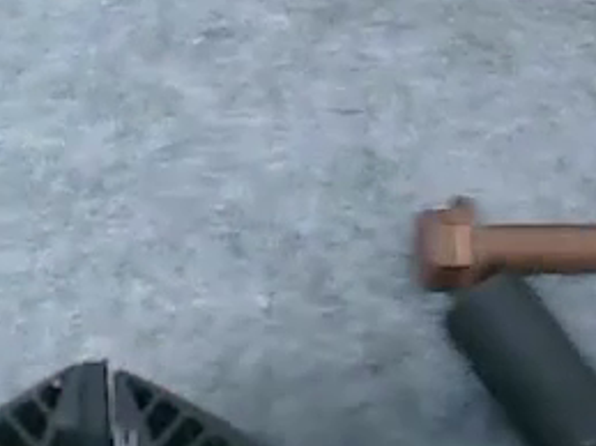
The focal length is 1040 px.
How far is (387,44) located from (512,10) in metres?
0.03

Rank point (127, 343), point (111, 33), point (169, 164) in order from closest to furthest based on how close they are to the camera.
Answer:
point (127, 343) → point (169, 164) → point (111, 33)

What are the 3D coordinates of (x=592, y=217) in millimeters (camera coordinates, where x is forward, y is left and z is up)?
(227, -61, 1)

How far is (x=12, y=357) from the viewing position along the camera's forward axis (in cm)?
19.9

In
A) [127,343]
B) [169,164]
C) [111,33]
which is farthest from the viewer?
[111,33]

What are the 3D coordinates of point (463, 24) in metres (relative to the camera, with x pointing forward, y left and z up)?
(0.258, -0.040, 0.048)

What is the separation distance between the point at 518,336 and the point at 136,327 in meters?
0.07

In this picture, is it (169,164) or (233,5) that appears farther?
(233,5)

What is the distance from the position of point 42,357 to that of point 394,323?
0.07 meters

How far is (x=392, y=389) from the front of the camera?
20.1cm

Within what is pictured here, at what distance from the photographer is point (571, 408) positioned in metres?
0.18

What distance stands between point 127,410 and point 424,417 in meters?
0.09

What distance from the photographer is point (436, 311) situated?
0.21 metres

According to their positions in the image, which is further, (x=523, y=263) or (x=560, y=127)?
(x=560, y=127)

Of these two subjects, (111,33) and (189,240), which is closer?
(189,240)

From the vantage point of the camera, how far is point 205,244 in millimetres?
217

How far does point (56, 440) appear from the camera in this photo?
11.3 cm

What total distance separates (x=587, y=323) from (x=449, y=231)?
34 millimetres

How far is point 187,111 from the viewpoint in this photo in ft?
0.78

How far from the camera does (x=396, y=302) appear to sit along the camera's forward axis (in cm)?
21.2

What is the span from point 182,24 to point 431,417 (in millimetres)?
114

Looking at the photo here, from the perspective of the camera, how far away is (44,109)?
0.24 m

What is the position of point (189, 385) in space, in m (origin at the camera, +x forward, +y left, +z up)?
(0.199, 0.021, -0.031)
